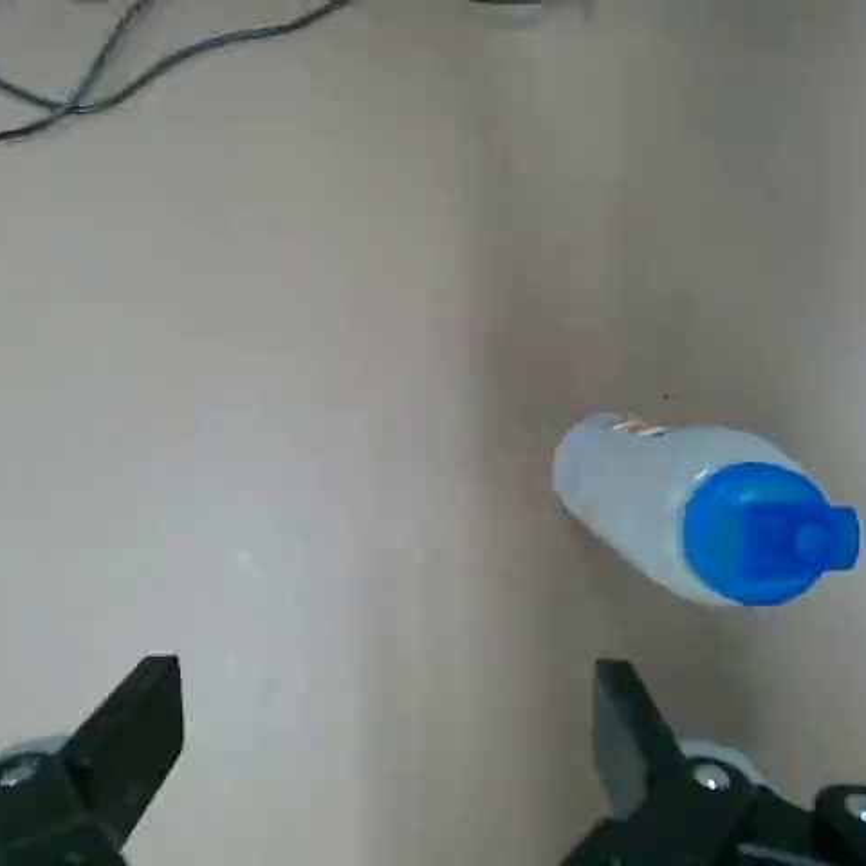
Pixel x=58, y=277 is 0.0 cm above the tabletop.
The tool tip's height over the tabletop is 38.4 cm.
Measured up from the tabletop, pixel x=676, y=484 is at 21.3 cm.
